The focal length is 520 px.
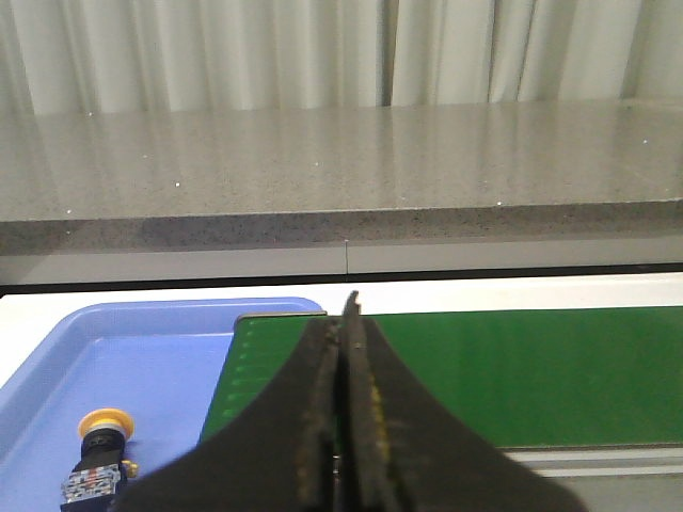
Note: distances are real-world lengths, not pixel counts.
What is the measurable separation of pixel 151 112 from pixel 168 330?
2.452ft

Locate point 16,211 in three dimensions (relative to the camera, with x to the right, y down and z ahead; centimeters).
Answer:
(-38.2, -2.4, 61.8)

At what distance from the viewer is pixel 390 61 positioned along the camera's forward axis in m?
1.126

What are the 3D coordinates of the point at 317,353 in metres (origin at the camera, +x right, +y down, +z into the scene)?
(-0.005, 0.023, 0.099)

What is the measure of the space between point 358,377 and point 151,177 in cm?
70.2

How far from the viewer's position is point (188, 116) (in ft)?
3.615

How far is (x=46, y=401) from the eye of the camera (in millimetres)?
453

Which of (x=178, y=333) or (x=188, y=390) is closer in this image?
(x=188, y=390)

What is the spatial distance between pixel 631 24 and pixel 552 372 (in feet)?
3.253

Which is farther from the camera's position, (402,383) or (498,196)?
(498,196)

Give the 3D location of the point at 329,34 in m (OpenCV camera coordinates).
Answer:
(-0.028, -0.414, 1.099)

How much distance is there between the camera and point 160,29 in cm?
105.4

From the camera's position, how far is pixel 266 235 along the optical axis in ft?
2.008

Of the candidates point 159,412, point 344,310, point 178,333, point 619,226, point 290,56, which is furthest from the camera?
point 290,56

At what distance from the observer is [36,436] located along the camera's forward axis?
1.375 ft

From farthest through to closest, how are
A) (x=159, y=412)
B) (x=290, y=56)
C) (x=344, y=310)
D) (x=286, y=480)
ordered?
1. (x=290, y=56)
2. (x=159, y=412)
3. (x=344, y=310)
4. (x=286, y=480)

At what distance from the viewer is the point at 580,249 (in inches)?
24.84

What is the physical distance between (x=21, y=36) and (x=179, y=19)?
1.040 ft

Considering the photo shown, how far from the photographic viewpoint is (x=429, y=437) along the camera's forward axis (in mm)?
70

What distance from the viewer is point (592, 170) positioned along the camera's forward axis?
2.306ft

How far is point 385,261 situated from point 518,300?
0.515 ft

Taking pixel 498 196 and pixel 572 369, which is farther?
pixel 498 196

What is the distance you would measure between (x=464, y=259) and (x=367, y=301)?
13.4cm
